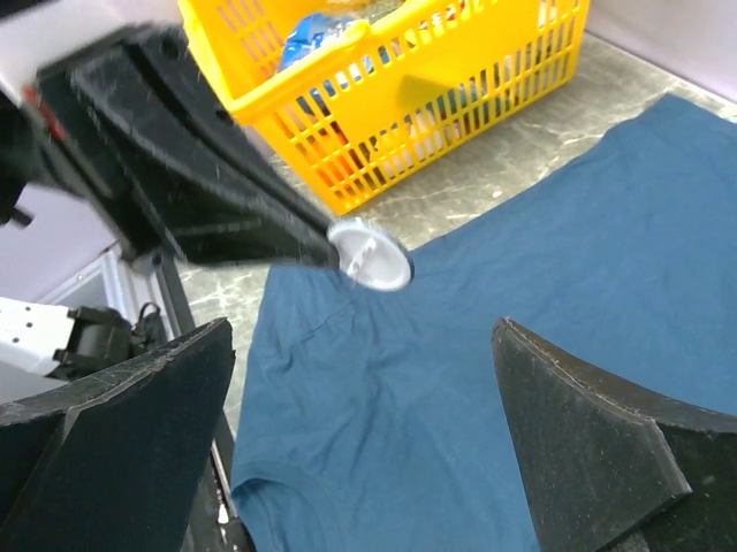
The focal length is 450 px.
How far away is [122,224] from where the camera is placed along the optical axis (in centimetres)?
20.8

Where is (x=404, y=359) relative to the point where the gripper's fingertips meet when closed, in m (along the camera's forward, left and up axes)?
(0.353, -0.036, -0.076)

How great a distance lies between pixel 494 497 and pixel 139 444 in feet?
1.28

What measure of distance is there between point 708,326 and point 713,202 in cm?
14.3

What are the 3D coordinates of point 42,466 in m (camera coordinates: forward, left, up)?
(0.066, 0.049, -0.028)

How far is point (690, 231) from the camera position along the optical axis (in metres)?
0.47

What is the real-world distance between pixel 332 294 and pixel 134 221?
14.38 inches

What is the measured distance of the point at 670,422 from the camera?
0.213ft

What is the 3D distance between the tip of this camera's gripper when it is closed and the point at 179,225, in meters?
0.12

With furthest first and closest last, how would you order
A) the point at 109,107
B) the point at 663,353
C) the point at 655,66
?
1. the point at 655,66
2. the point at 663,353
3. the point at 109,107

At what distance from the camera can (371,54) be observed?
447 mm

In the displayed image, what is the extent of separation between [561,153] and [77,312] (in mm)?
601

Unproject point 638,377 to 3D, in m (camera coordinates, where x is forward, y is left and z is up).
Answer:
(0.417, -0.243, -0.097)

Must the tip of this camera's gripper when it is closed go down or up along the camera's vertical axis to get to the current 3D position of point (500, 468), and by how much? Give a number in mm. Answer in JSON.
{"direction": "down", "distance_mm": 163}

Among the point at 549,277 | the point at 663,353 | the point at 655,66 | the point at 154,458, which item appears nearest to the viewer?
the point at 154,458

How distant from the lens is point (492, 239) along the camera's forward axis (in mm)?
540

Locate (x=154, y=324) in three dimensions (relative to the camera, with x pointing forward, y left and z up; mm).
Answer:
(642, 317, -73)

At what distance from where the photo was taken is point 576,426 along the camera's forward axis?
0.09m

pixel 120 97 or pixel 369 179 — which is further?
pixel 369 179

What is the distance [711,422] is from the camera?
0.07m

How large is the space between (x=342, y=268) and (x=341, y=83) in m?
0.34

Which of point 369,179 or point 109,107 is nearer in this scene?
point 109,107

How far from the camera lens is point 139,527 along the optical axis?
92mm

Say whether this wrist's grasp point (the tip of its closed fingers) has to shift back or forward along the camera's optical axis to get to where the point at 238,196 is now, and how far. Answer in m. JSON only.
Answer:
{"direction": "forward", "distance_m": 0.044}

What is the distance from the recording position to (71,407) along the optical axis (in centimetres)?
7.6

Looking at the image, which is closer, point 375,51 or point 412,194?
point 375,51

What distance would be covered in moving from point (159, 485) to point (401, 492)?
38.1 centimetres
